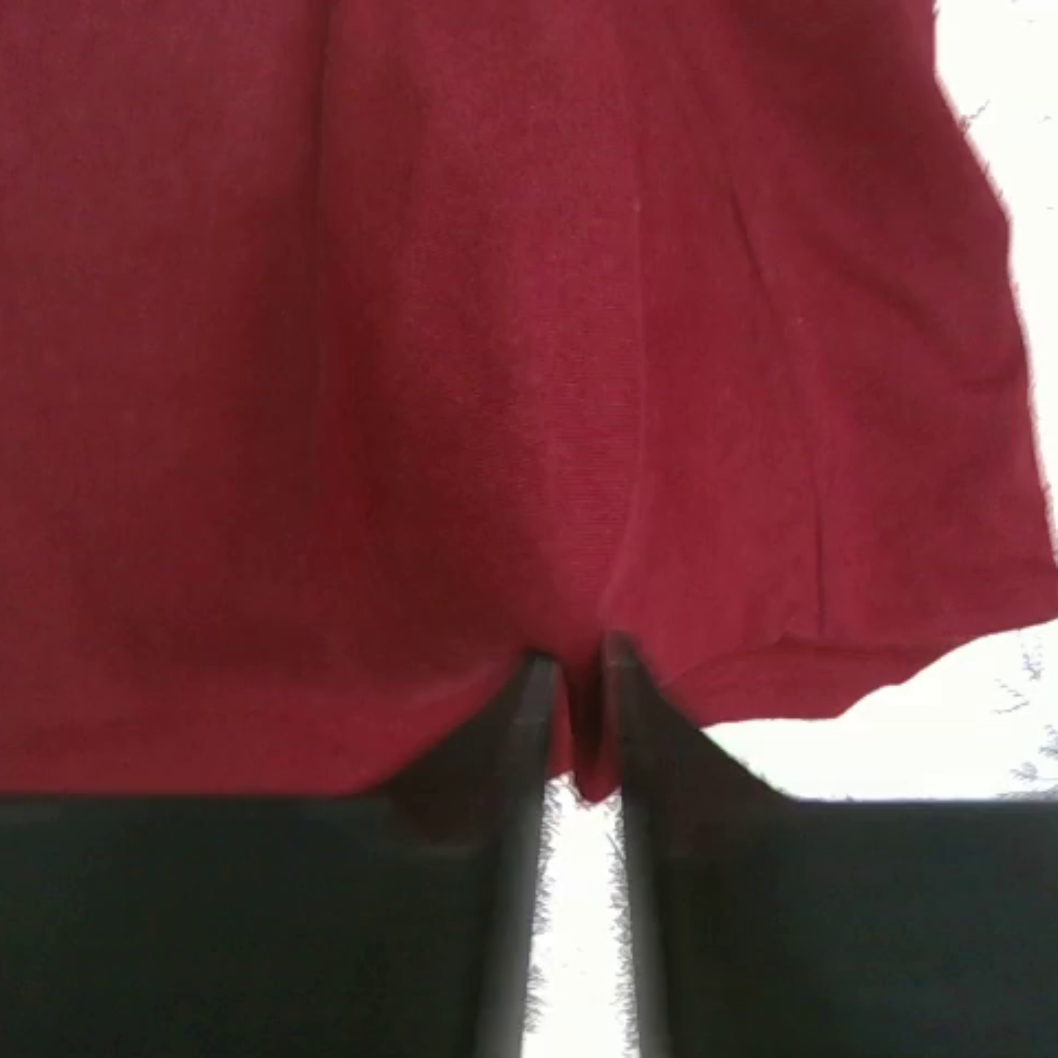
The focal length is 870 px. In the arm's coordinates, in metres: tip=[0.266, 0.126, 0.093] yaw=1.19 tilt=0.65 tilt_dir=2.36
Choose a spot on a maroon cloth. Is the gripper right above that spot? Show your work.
Maroon cloth: at (283, 508)
Spot straight below the gripper: (581, 650)
Offset right in the image: about -0.052 m
Offset up in the image: about 0.011 m
Image right, in the arm's axes = (cos(yaw), sin(yaw)) = (cos(1.19), sin(1.19)) = (0.372, 0.928)
Image up, in the arm's axes = (-sin(yaw), cos(yaw)) = (-0.928, 0.372)
Move = offset right * image right + offset up * image up = -0.052 * (0.372, 0.928) + 0.011 * (-0.928, 0.372) = (-0.030, -0.044) m
New position = tip + move = (0.266, 0.126) + (-0.030, -0.044) = (0.236, 0.082) m
Length of the move = sqrt((-0.030)^2 + (-0.044)^2) = 0.053 m
Lined up (within 0.02 m)? 0.053 >= 0.02, so no
